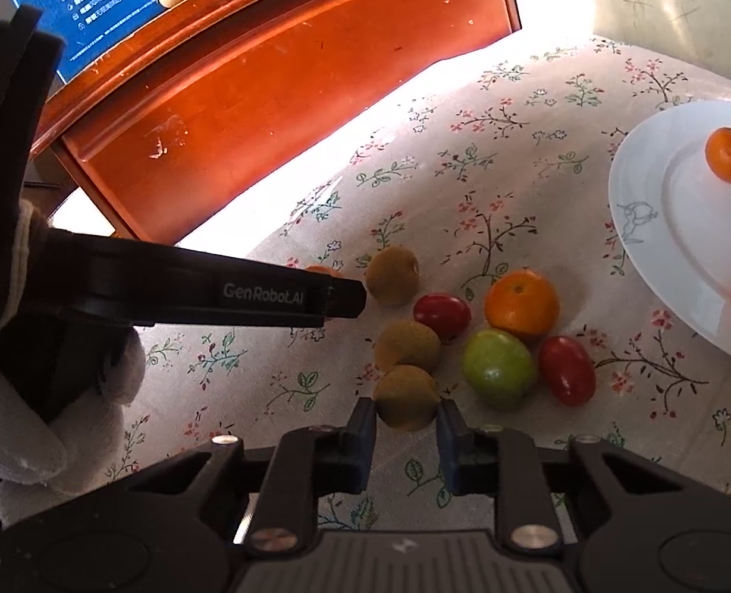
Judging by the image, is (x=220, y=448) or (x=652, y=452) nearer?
(x=220, y=448)

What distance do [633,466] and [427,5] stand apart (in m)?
0.41

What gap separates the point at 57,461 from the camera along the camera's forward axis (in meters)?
0.10

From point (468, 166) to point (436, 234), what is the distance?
66 millimetres

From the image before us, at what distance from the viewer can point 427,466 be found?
168 millimetres

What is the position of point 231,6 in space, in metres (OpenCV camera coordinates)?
(-0.104, -0.215, 0.267)

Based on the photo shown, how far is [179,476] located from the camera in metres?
0.08

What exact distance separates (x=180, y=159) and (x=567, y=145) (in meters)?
0.30

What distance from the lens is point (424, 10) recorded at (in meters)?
0.35

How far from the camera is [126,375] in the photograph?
13.8 cm

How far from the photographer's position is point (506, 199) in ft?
0.81

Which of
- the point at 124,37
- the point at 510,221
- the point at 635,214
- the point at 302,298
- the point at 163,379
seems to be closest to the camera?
the point at 302,298

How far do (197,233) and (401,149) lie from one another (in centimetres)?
18.4

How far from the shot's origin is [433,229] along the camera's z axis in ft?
0.84

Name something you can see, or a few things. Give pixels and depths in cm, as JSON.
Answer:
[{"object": "floral cloth", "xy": [529, 191], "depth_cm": 24.0}, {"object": "brown round fruit", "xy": [408, 396], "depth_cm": 13.8}]

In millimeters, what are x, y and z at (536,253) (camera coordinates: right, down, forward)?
(88, -23, 216)

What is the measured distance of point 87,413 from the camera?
0.407 feet

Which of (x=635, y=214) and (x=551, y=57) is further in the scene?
(x=551, y=57)
